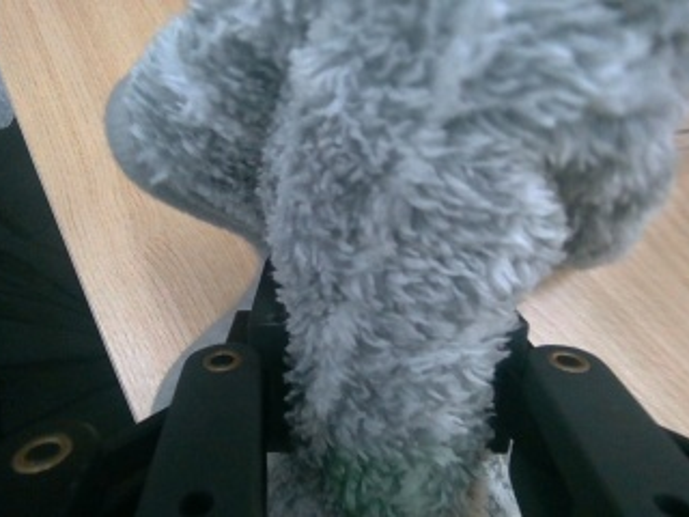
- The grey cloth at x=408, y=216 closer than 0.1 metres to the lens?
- yes
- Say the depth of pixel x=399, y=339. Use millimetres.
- approximately 69 millimetres
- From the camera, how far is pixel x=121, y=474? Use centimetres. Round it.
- approximately 6 centimetres
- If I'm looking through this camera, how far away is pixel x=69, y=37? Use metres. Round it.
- approximately 0.18 metres
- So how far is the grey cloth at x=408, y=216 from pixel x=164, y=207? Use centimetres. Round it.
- approximately 11 centimetres
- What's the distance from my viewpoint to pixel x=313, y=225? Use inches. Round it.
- approximately 3 inches
